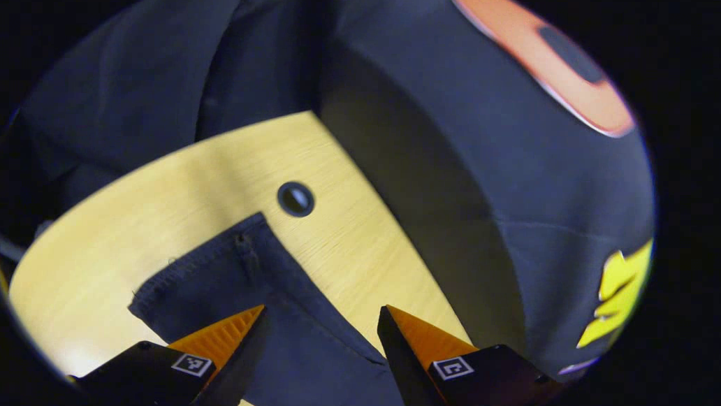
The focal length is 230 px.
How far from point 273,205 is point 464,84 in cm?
31.8

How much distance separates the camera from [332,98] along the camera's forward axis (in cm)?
34.7

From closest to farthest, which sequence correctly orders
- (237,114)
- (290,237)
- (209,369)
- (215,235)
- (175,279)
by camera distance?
(209,369) < (175,279) < (215,235) < (290,237) < (237,114)

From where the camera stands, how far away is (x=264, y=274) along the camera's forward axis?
0.261 metres

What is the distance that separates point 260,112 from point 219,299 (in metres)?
0.418

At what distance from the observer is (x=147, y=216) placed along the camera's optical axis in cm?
18.2

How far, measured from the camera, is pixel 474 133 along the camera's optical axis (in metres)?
0.237

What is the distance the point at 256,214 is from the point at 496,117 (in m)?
0.341

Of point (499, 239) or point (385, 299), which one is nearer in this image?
point (499, 239)

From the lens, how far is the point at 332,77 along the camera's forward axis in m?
0.313

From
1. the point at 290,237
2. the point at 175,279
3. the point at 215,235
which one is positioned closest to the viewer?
the point at 175,279

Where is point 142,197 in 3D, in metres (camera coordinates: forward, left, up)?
(0.186, 0.276, 0.019)

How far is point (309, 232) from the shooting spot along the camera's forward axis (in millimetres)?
325

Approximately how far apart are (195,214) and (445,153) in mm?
337

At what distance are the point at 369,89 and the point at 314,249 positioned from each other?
0.917 ft

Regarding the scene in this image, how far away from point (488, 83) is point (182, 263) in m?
0.434

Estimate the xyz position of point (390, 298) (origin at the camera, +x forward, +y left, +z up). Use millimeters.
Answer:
(361, -57, -190)

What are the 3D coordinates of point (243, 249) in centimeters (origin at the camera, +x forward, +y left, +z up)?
(25.7, 15.2, -6.6)

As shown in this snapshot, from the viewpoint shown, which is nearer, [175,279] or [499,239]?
[175,279]

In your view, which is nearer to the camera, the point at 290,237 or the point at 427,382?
the point at 427,382

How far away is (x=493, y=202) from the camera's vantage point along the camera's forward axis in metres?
0.263

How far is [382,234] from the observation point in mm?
414

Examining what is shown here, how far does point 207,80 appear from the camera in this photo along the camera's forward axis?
31.8 centimetres
